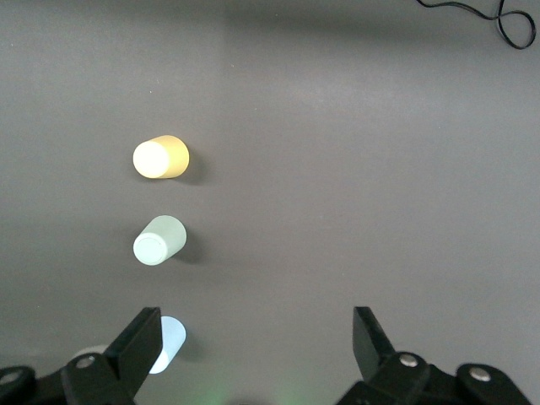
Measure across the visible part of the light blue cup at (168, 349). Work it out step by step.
True span ≈ 9.9 cm
Endpoints: (164, 369), (175, 318)
Span in pixels = sqrt((175 - 164)^2 + (369 - 318)^2) = 52 px
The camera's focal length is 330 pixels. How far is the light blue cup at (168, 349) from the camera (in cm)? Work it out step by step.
Depth = focal length * true span / span in pixels = 330 * 9.9 / 52 = 62.8 cm
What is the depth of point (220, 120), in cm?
56.8
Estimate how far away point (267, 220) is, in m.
0.606
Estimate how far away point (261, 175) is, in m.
0.589
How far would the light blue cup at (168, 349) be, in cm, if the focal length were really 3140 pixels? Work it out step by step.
Depth = focal length * true span / span in pixels = 3140 * 9.9 / 52 = 597.8 cm
